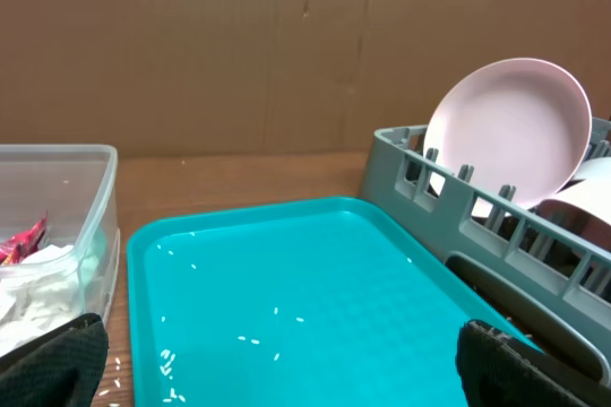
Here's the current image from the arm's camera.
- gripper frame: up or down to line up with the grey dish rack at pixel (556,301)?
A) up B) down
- B
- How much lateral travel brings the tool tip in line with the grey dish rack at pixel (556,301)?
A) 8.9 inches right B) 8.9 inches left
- A
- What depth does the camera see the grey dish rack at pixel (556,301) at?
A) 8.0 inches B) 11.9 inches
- B
